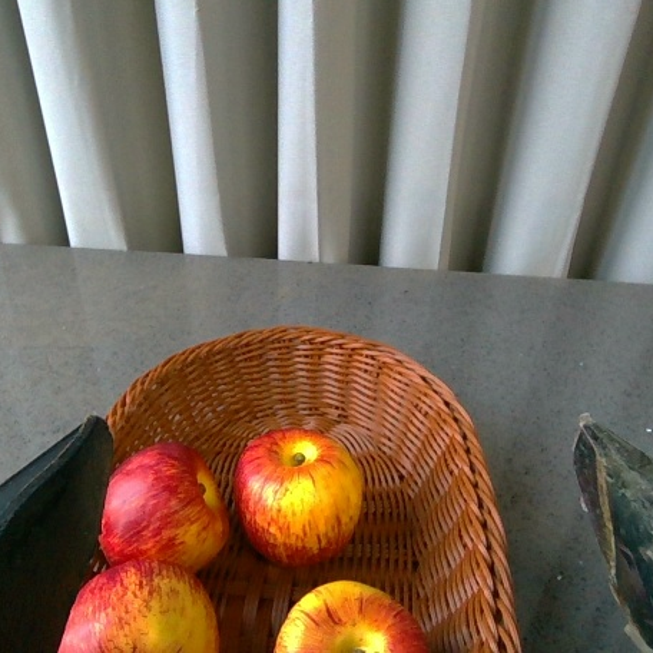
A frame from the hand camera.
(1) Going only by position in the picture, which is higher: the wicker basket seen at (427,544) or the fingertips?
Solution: The fingertips are higher in the picture.
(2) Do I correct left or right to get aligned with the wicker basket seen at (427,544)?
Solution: Going by the photo, right.
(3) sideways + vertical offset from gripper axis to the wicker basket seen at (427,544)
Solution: Go 7.2 centimeters to the right and 20.3 centimeters down.
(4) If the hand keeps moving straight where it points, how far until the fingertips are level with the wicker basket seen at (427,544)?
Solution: I'd say 13.8 centimeters.
